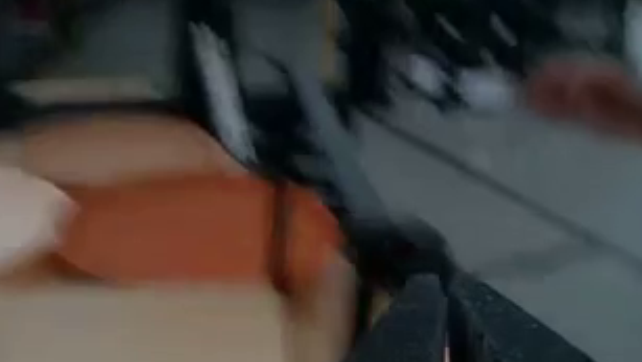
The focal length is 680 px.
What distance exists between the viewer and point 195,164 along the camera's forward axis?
0.733m

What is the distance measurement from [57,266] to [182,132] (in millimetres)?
332

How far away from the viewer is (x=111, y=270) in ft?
1.576

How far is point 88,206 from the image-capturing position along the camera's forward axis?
0.574 metres

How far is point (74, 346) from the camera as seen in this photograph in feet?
1.121

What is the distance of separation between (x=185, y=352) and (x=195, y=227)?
21.5 cm

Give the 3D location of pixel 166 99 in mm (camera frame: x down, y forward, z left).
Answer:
(-99, 851, 185)

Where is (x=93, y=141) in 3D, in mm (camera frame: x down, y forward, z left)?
(-42, 755, 241)

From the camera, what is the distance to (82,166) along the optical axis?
0.685m

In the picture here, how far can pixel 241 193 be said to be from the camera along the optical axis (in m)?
0.629

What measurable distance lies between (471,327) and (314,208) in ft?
1.509

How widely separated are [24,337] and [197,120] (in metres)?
0.500

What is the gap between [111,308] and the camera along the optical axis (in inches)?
14.85

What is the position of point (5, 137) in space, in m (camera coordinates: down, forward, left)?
(-0.045, 0.745, 0.327)

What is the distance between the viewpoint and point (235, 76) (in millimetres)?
790

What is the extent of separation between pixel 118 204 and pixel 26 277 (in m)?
0.117

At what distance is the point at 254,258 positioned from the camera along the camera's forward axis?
51.7cm
